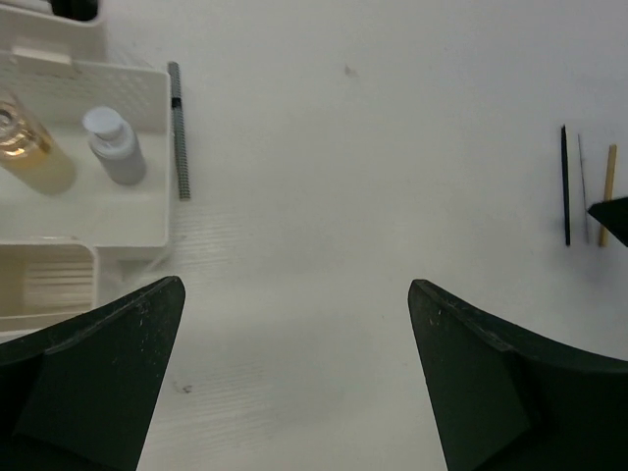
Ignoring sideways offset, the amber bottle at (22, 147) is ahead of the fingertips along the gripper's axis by 105 mm.
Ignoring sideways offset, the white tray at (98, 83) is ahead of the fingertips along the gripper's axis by 165 mm.
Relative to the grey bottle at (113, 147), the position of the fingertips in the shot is lower.
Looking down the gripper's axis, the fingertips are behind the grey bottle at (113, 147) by 121 mm.
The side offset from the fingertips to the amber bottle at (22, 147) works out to 168 mm left.
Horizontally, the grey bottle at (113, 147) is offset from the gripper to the left.
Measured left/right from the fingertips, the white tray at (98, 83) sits 140 mm left.
